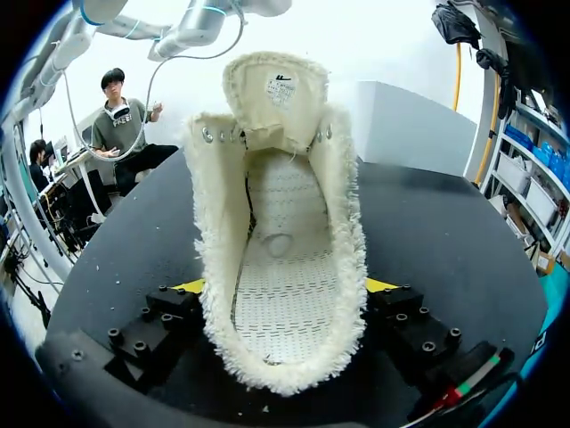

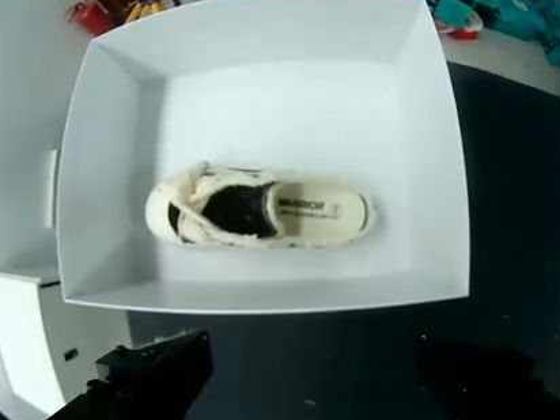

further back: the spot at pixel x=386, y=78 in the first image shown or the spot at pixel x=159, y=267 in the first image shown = the spot at pixel x=386, y=78 in the first image shown
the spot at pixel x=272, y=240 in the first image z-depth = 14cm
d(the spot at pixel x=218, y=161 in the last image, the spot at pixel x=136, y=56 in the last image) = 19cm
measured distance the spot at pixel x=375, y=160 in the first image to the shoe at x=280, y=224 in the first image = 23cm
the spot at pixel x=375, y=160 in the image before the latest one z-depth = 29cm
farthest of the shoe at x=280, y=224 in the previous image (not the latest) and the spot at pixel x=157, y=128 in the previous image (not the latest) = the spot at pixel x=157, y=128 in the previous image (not the latest)
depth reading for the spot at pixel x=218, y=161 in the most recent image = 36cm
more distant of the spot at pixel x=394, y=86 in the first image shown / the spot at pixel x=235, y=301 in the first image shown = the spot at pixel x=394, y=86 in the first image shown
